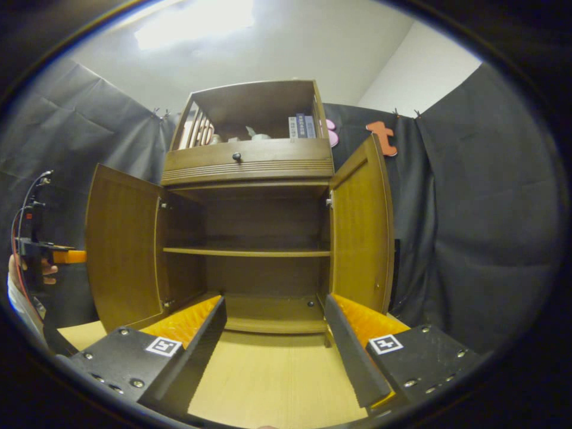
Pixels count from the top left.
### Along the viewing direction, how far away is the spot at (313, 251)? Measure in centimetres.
~55.8 cm

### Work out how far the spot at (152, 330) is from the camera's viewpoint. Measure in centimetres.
~7.1 cm

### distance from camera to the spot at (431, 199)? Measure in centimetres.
~90.9 cm

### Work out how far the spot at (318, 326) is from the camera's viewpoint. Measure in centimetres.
~52.3 cm

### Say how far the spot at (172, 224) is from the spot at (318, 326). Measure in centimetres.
~63.9 cm

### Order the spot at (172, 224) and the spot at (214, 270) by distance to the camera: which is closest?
the spot at (172, 224)

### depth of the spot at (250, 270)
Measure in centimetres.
~84.5 cm

